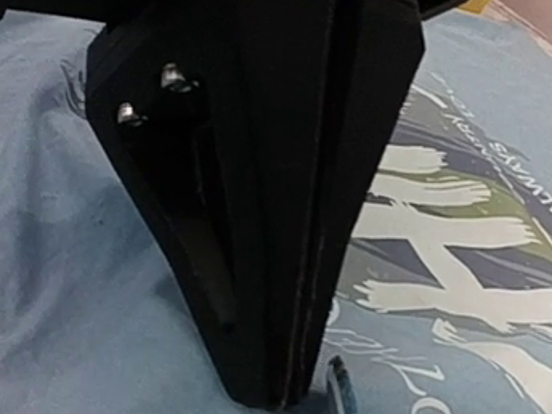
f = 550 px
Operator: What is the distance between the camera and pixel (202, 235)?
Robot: Approximately 0.115 m.
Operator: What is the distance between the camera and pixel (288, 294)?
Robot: Approximately 0.095 m.
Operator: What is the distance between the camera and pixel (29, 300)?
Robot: Approximately 0.155 m.
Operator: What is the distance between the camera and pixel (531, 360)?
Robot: Approximately 0.166 m.
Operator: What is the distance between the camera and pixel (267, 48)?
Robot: Approximately 0.083 m.
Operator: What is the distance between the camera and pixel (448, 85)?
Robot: Approximately 0.367 m.
